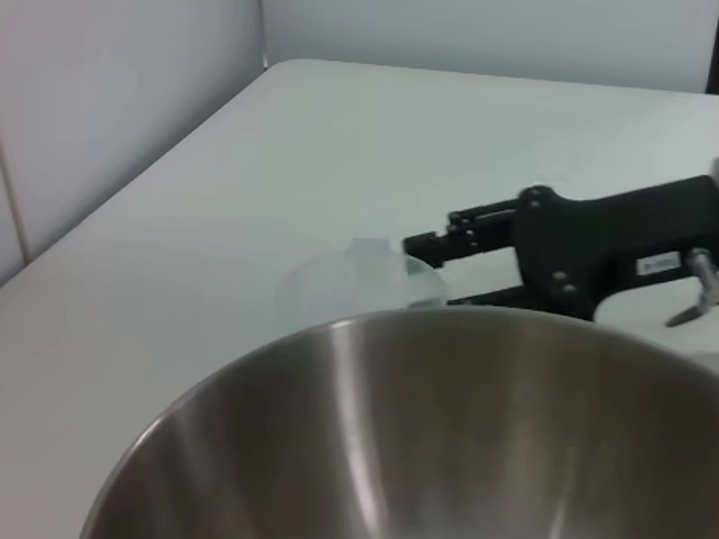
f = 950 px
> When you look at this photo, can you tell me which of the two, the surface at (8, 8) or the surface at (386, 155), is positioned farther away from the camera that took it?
the surface at (386, 155)
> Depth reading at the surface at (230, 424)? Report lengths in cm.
31.9 cm
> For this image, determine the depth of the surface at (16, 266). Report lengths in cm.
55.8 cm
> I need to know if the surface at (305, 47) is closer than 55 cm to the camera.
no
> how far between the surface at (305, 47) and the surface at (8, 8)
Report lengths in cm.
36.8 cm
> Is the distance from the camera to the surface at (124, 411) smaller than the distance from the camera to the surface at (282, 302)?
yes
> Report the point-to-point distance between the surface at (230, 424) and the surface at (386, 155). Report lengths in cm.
38.0 cm
